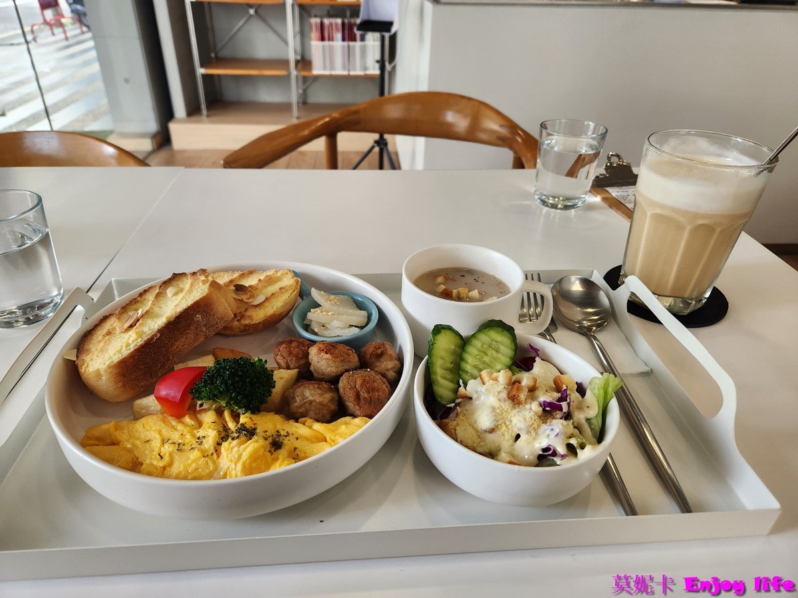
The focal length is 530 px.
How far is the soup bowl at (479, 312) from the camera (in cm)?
37.3
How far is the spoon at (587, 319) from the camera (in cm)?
35.7
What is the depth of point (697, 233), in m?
0.382
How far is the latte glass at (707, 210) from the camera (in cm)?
42.6
